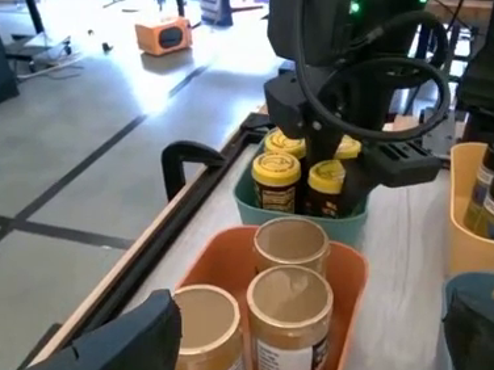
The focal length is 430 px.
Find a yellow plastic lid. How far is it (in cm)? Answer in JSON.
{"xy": [276, 167], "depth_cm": 42.8}
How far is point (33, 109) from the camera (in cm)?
296.0
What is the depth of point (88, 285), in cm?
160.5
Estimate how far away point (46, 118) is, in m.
2.84
